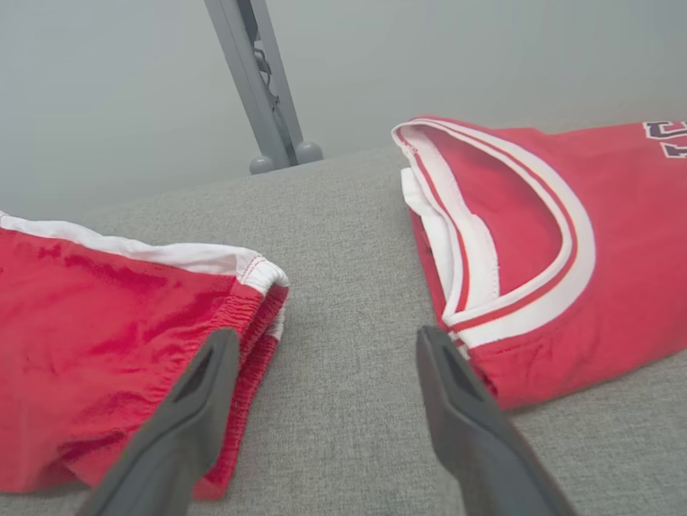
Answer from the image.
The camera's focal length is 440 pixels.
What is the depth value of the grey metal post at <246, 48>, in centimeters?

58.5 cm

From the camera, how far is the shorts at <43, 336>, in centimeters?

23.2 cm

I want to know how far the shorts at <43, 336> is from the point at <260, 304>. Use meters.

0.140 m

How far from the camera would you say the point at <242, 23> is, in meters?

0.568 m

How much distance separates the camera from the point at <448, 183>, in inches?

9.9 in

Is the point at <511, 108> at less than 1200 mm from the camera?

Yes

